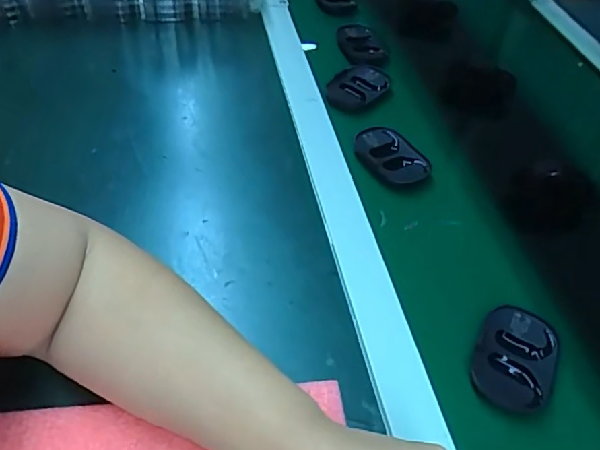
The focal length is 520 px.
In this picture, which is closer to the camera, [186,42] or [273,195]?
[273,195]

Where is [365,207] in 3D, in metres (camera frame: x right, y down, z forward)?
(0.064, -0.017, 0.506)

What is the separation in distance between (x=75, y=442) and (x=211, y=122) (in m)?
0.353

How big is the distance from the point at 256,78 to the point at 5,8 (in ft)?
1.074

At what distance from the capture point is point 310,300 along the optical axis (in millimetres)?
421

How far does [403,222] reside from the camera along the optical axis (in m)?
0.496

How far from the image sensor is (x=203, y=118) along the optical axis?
569mm

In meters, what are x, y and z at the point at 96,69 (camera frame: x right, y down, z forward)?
(-0.250, -0.192, 0.630)

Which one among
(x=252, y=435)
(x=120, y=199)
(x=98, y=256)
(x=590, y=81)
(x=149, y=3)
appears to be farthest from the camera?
(x=590, y=81)

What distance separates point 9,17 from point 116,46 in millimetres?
141

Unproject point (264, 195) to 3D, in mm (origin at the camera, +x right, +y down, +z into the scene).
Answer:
(-33, -29, 490)

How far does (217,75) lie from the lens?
633 millimetres

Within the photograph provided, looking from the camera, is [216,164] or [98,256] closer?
[98,256]

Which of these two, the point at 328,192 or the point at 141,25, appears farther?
the point at 141,25

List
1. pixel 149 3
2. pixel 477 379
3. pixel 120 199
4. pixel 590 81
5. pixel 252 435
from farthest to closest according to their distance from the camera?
pixel 590 81, pixel 149 3, pixel 120 199, pixel 477 379, pixel 252 435

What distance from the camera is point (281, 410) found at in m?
0.289

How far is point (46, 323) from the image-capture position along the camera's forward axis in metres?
0.321

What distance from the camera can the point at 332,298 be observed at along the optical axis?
1.381 feet

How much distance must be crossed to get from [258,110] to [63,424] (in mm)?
384

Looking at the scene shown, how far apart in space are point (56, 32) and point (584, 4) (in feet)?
2.905

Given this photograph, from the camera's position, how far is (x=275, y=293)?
42.3cm

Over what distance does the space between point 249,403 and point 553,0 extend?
2.950ft

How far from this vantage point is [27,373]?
1.138ft
